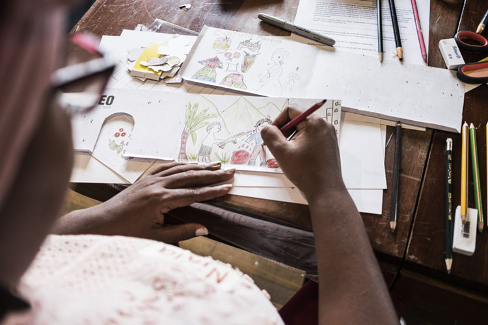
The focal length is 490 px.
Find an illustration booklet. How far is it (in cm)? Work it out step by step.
Pixel: (190, 126)
Edge pixels: (73, 126), (339, 126)
Span in pixels = 339 - 73 = 266 px
Real span ≈ 35.7 cm
Distance from the camera = focal length * real span / span in pixels = 490 * 35.7 / 266 = 65.8 cm
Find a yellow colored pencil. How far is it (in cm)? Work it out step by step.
Pixel: (464, 173)
Edge pixels: (463, 223), (464, 121)
Span in pixels = sqrt((464 - 463)^2 + (223 - 121)^2) = 102 px
Real span ≈ 12.0 cm
Distance from the camera = focal length * real span / span in pixels = 490 * 12.0 / 102 = 57.6 cm
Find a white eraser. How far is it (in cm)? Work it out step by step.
Pixel: (465, 233)
Edge pixels: (463, 253), (468, 208)
Span in pixels = sqrt((468 - 463)^2 + (253 - 208)^2) = 45 px
Real span ≈ 5.1 cm
Distance from the camera = focal length * real span / span in pixels = 490 * 5.1 / 45 = 55.5 cm
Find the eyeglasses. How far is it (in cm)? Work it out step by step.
Pixel: (81, 75)
Edge pixels: (69, 113), (93, 38)
Span in pixels = sqrt((93 - 69)^2 + (113 - 38)^2) = 79 px
Real span ≈ 6.6 cm
Distance from the camera = focal length * real span / span in pixels = 490 * 6.6 / 79 = 40.9 cm
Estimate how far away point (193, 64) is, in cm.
72.7
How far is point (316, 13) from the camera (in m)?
0.788
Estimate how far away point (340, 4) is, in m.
0.800
